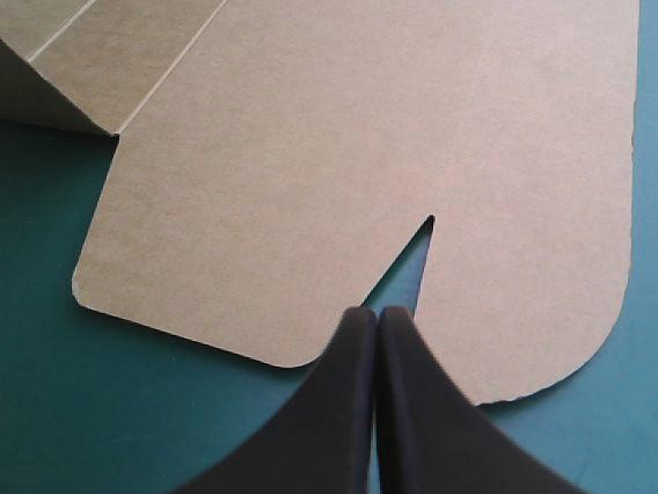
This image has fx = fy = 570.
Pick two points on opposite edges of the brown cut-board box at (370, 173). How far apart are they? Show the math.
Actual size ≈ 28.8 cm
Endpoints: (110, 173), (630, 173)
Size in the image = 630 − 110 = 520 px
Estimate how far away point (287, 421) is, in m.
0.077
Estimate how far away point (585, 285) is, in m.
0.280
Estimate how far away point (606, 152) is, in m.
0.334
